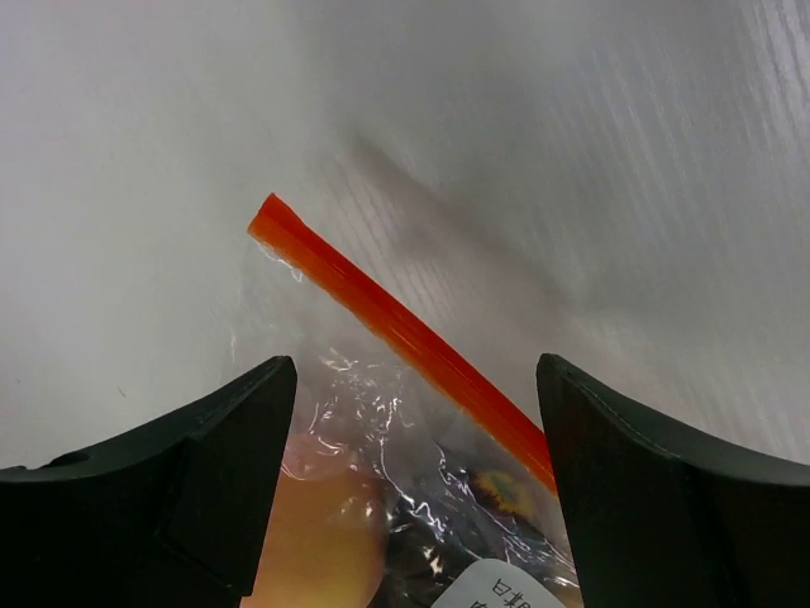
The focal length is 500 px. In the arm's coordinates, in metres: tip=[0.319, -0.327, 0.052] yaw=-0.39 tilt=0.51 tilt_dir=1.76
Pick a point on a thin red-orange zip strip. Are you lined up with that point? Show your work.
Thin red-orange zip strip: at (380, 317)
Spot straight below the gripper: (441, 322)
Offset right in the picture ≈ -0.007 m
Offset up in the picture ≈ 0.019 m
Picture right, in the arm's axes = (cos(yaw), sin(yaw)) = (cos(-0.39), sin(-0.39)) = (0.925, -0.380)
Picture up, in the arm's axes = (-sin(yaw), cos(yaw)) = (0.380, 0.925)
Move = offset right * picture right + offset up * picture up = -0.007 * (0.925, -0.380) + 0.019 * (0.380, 0.925) = (0.001, 0.020) m
New position = tip + move = (0.319, -0.327) + (0.001, 0.020) = (0.320, -0.307) m
Length of the move = sqrt(0.001^2 + 0.020^2) = 0.02002 m
Lined up (within 0.02 m)? 0.02002 >= 0.02, so no
